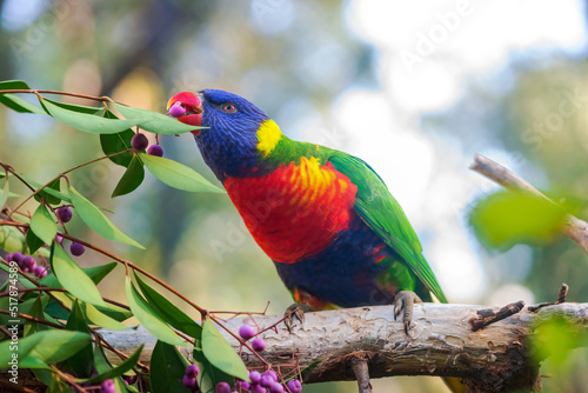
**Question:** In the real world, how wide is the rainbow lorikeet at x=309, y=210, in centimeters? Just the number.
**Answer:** 8.1

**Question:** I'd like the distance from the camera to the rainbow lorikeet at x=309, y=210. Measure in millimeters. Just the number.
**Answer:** 437

